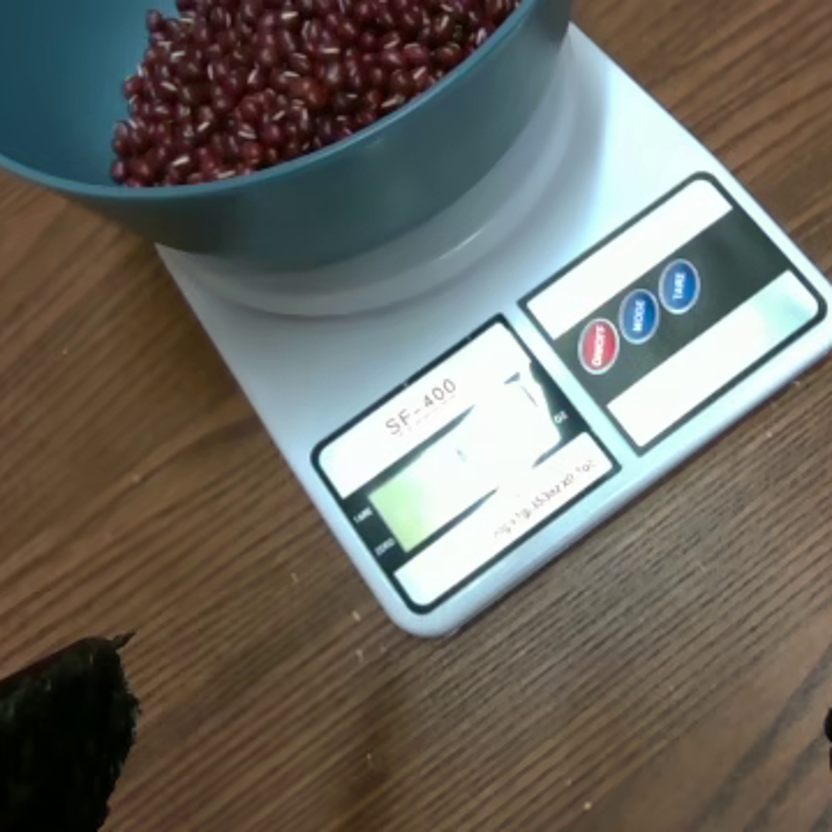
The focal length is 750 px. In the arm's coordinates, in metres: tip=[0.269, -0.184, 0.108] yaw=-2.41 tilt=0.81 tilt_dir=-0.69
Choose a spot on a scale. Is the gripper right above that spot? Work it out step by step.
Scale: pixel (486, 370)
Spot straight below the gripper: (560, 685)
Offset right in the picture: about -0.017 m
Offset up in the picture: about 0.083 m
Picture right, in the arm's axes = (cos(yaw), sin(yaw)) = (cos(-2.41), sin(-2.41)) = (-0.744, -0.668)
Picture up, in the arm's axes = (-sin(yaw), cos(yaw)) = (0.668, -0.744)
Move = offset right * picture right + offset up * picture up = -0.017 * (-0.744, -0.668) + 0.083 * (0.668, -0.744) = (0.068, -0.050) m
New position = tip + move = (0.269, -0.184) + (0.068, -0.050) = (0.337, -0.234) m
Length of the move = sqrt(0.068^2 + (-0.050)^2) = 0.084 m
Lined up (within 0.02 m)? 0.084 >= 0.02, so no
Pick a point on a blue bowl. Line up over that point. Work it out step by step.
Blue bowl: pixel (19, 61)
Spot straight below the gripper: (560, 685)
Offset right in the picture: about -0.134 m
Offset up in the picture: about 0.156 m
Picture right, in the arm's axes = (cos(yaw), sin(yaw)) = (cos(-2.41), sin(-2.41)) = (-0.744, -0.668)
Picture up, in the arm's axes = (-sin(yaw), cos(yaw)) = (0.668, -0.744)
Move = offset right * picture right + offset up * picture up = -0.134 * (-0.744, -0.668) + 0.156 * (0.668, -0.744) = (0.204, -0.027) m
New position = tip + move = (0.269, -0.184) + (0.204, -0.027) = (0.473, -0.211) m
Length of the move = sqrt(0.204^2 + (-0.027)^2) = 0.206 m
Already lined up (within 0.02 m)? 0.206 >= 0.02, so no
